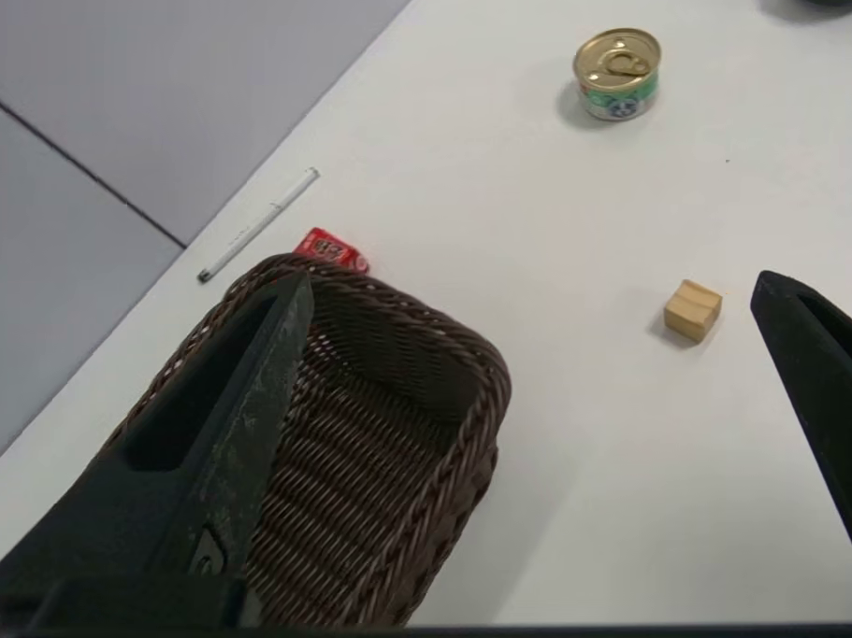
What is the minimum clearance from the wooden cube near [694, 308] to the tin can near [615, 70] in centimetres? Roughly 15.6 cm
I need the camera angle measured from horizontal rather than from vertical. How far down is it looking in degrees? Roughly 57 deg
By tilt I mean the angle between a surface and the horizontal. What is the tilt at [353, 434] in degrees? Roughly 1 deg
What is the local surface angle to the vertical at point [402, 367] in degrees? Roughly 17 deg
